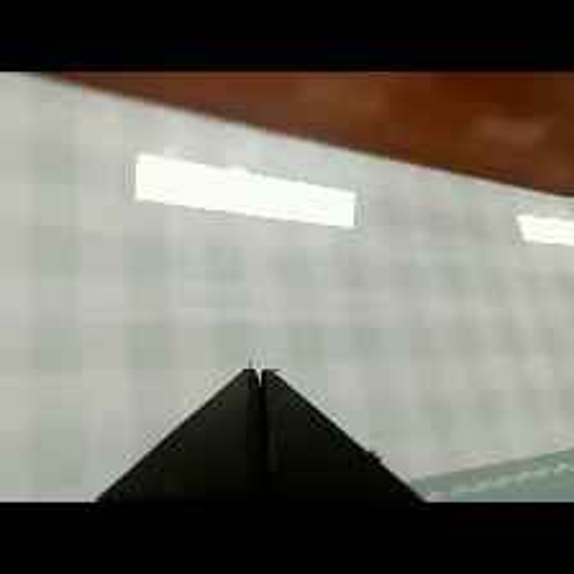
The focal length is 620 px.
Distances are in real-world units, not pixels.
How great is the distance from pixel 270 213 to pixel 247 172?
0.047 meters

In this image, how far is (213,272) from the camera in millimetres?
549

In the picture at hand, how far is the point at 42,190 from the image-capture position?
492mm

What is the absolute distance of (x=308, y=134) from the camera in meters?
0.674

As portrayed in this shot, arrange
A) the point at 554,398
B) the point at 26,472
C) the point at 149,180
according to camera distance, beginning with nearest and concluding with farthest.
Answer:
the point at 26,472 < the point at 149,180 < the point at 554,398

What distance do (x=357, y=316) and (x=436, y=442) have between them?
145 mm

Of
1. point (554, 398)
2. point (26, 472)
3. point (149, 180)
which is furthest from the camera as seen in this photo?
point (554, 398)

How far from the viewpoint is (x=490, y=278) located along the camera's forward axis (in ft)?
2.463

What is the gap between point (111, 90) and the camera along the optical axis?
1.869 feet

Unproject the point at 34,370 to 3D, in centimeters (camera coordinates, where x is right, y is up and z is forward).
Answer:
(-16.8, -5.3, 44.3)

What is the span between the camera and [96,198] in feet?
1.687

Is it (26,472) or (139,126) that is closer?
(26,472)

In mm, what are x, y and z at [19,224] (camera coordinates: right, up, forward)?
(-190, 56, 472)

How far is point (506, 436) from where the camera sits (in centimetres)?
65.6

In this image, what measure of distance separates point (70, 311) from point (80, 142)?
6.14 inches

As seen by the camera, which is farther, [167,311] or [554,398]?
[554,398]

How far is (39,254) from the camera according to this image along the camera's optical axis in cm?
47.2

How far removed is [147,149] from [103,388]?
0.741ft

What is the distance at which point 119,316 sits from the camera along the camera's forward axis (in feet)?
1.604

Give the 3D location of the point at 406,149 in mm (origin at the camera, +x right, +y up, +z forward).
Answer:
(162, 172, 721)

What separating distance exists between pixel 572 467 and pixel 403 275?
28.9cm

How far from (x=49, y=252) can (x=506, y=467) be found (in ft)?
1.621

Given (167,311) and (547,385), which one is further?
(547,385)
